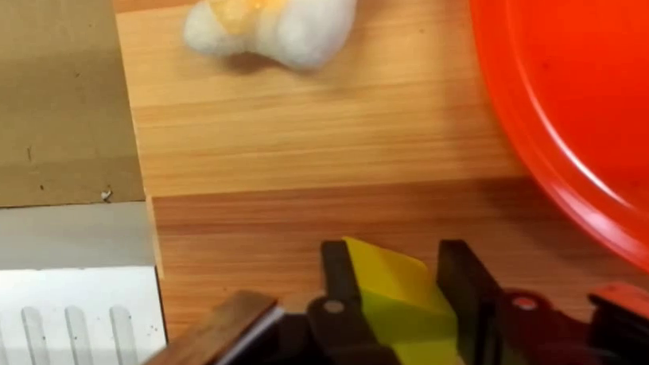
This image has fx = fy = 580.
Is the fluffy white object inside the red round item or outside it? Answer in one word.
Outside
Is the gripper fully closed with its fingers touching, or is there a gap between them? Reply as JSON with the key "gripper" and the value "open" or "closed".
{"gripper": "open"}
What's the camera depth reading for the yellow toy at [398, 300]? Measure in centimeters.
15.4
What's the additional depth of pixel [130, 210] compared with pixel [454, 258]? Measure in centimeters.
13.6
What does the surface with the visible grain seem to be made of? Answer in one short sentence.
It seems to be made of wood or a wood-look laminate.
Say the depth of the spot at [303, 18]. Measure in centimeters.
14.9
